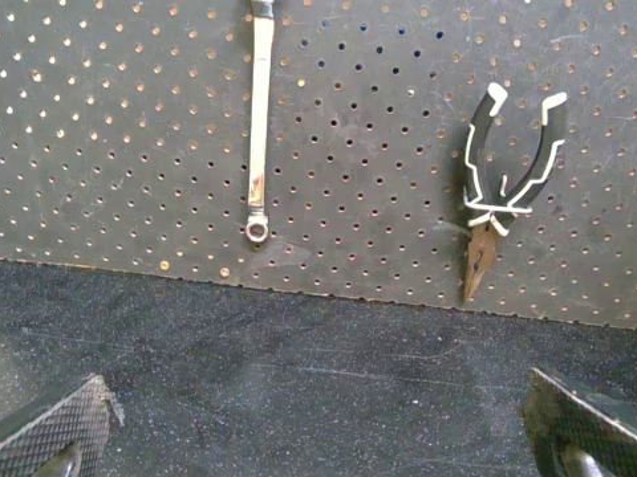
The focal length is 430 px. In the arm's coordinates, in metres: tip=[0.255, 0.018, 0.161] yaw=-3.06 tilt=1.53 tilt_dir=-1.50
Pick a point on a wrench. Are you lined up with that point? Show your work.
Wrench: at (256, 200)
Spot straight below the gripper: below the image
Offset right in the image ≈ -0.046 m
Offset up in the image ≈ 0.239 m
Image right, in the arm's axes = (cos(yaw), sin(yaw)) = (cos(-3.06), sin(-3.06)) = (-0.997, -0.082)
Image up, in the arm's axes = (-sin(yaw), cos(yaw)) = (0.082, -0.997)
Move = offset right × image right + offset up × image up = -0.046 × (-0.997, -0.082) + 0.239 × (0.082, -0.997) = (0.065, -0.235) m
New position = tip + move = (0.255, 0.018) + (0.065, -0.235) = (0.320, -0.217) m
Distance to move = √(0.065² + (-0.235)²) = 0.244 m
Lined up (within 0.02 m)? 0.244 ≥ 0.02, so no
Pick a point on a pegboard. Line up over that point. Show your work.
Pegboard: at (73, 100)
Spot straight below the gripper: below the image
Offset right in the image ≈ -0.189 m
Offset up in the image ≈ 0.252 m
Image right, in the arm's axes = (cos(yaw), sin(yaw)) = (cos(-3.06), sin(-3.06)) = (-0.997, -0.082)
Image up, in the arm's axes = (-sin(yaw), cos(yaw)) = (0.082, -0.997)
Move = offset right × image right + offset up × image up = -0.189 × (-0.997, -0.082) + 0.252 × (0.082, -0.997) = (0.209, -0.236) m
New position = tip + move = (0.255, 0.018) + (0.209, -0.236) = (0.464, -0.218) m
Distance to move = √(0.209² + (-0.236)²) = 0.315 m
Lined up to begin with (within 0.02 m)? 0.315 ≥ 0.02, so no
